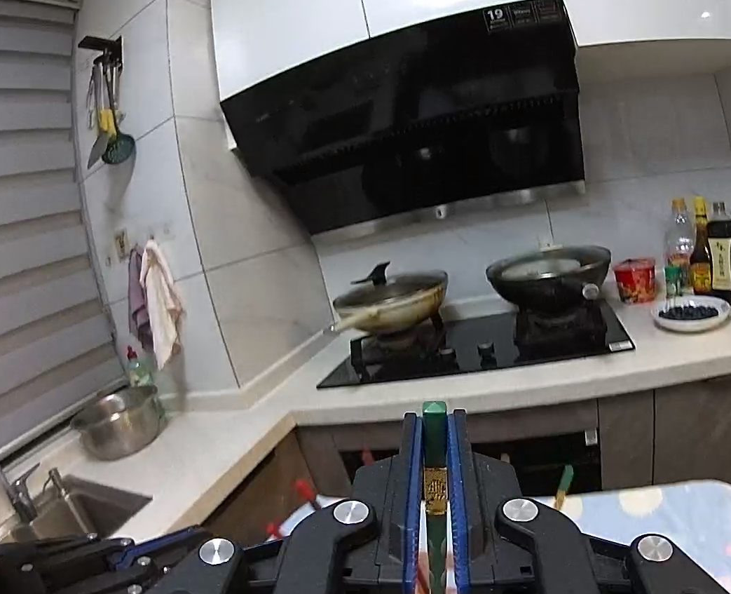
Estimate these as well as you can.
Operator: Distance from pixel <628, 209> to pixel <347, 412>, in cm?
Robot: 99.9 cm
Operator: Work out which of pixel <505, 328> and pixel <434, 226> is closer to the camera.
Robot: Pixel <505, 328>
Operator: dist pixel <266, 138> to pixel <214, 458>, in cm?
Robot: 79.9 cm
